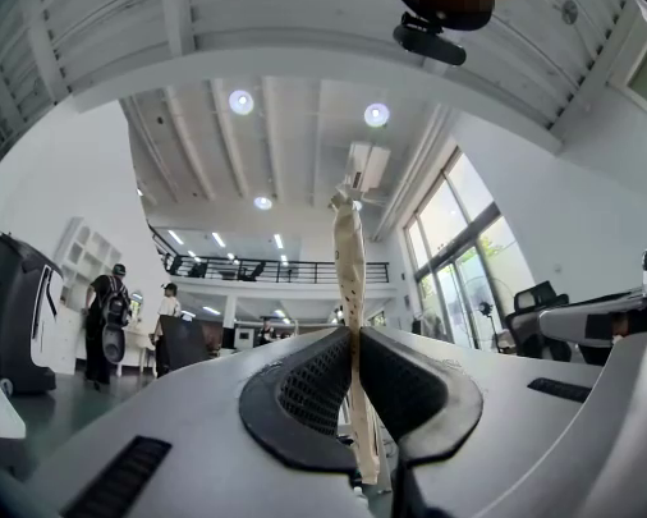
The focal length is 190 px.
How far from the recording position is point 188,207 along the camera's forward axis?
692.3cm

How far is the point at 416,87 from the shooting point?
960mm

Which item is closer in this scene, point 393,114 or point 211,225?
point 393,114

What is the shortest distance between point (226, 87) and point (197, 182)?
362.1 cm

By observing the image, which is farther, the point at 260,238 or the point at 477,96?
the point at 260,238

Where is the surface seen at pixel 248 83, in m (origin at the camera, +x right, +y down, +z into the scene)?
(-2.013, -4.190, 3.577)

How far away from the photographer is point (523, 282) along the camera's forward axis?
6.757 feet

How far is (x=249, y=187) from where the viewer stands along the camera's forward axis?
6.834 meters

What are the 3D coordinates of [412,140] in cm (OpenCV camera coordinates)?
(244.0, -332.8, 444.9)

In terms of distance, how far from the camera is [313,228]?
7.217 meters

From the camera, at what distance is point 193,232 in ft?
22.923

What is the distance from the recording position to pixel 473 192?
9.923ft

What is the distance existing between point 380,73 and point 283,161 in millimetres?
5418

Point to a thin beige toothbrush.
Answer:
[348,265]

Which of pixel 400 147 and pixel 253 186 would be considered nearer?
pixel 400 147

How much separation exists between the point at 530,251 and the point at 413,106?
166.12 inches

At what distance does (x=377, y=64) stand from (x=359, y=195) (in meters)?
5.310

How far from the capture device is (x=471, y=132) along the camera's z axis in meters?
2.484
